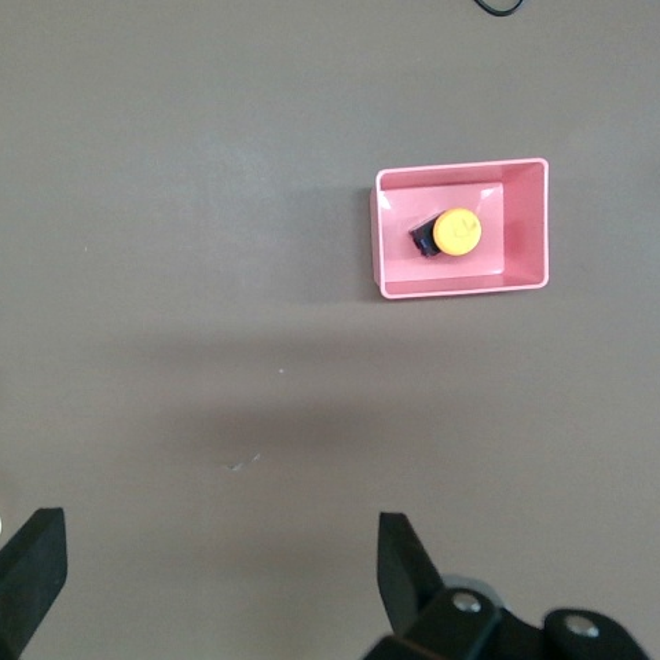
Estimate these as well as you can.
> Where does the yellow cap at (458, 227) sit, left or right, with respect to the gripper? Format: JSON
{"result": "right"}
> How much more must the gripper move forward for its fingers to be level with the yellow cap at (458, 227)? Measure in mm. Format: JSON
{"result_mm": 288}
